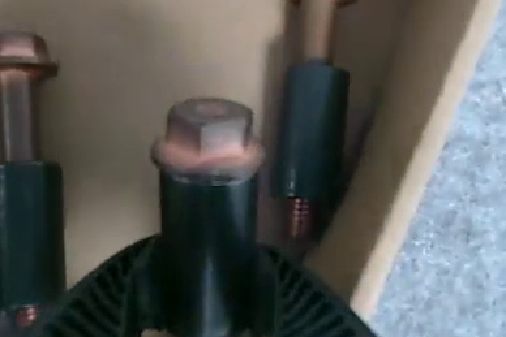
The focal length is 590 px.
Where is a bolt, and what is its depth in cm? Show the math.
Pixel: (13, 60)
Opposite edges: (15, 33), (15, 160)
Size in pixels = 160 - 33 = 127 px
Actual size: about 3.1 cm
Distance from the camera = focal length * actual size / size in pixels = 590 * 3.1 / 127 = 14.4 cm
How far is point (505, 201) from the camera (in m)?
0.166
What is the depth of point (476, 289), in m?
0.162
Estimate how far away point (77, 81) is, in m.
0.159
